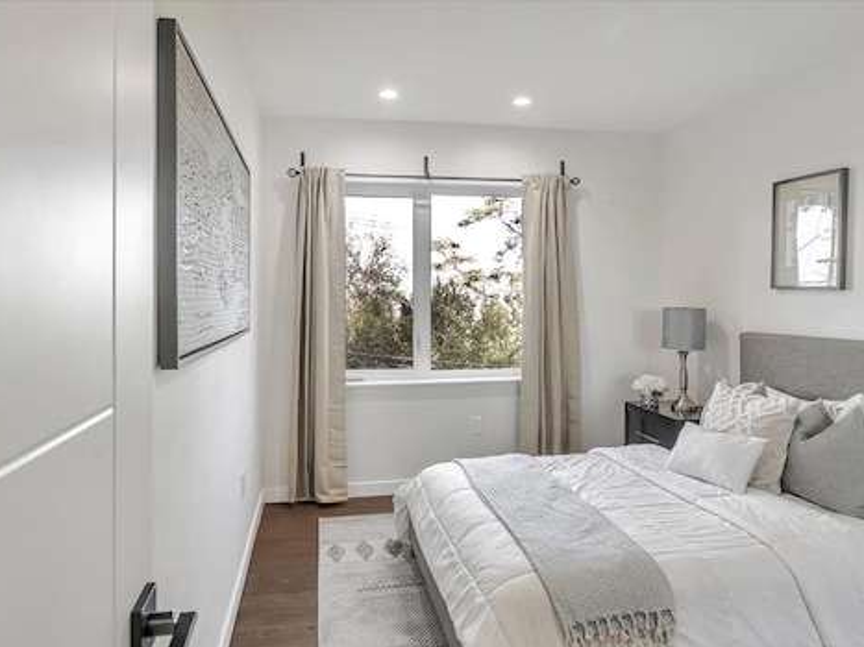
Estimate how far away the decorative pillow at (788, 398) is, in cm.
301.9
